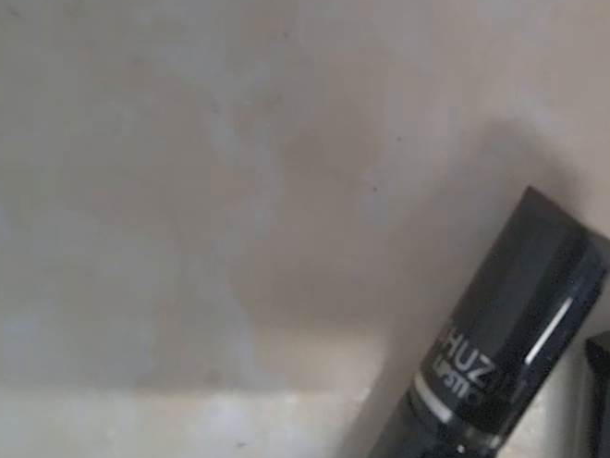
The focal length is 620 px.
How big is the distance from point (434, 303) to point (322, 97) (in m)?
0.04

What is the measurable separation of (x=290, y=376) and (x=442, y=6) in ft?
0.22

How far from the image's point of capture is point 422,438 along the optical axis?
0.11 metres

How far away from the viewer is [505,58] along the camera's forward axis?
9.9 cm

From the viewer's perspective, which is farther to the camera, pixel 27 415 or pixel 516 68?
pixel 27 415

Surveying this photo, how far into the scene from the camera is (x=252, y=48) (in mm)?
102

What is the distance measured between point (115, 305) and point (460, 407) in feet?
0.20

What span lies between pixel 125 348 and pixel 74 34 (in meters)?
0.05

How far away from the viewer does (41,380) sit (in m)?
0.12

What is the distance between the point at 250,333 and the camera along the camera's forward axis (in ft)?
0.38

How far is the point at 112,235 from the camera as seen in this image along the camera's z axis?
113 mm

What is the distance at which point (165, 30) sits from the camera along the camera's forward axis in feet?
0.34

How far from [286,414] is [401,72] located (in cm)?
6.3

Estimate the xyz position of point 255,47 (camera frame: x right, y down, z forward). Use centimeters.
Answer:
(-0.7, -2.7, 10.2)

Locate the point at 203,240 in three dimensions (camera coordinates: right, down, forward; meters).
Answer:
(-0.016, 0.002, 0.112)

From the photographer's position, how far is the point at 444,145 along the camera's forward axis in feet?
0.34

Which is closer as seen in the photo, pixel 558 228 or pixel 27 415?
pixel 558 228

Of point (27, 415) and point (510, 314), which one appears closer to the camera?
point (510, 314)

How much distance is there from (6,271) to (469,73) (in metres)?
0.08

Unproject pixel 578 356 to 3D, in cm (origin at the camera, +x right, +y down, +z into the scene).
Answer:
(5.4, 2.4, 11.4)

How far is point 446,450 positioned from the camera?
0.10 metres
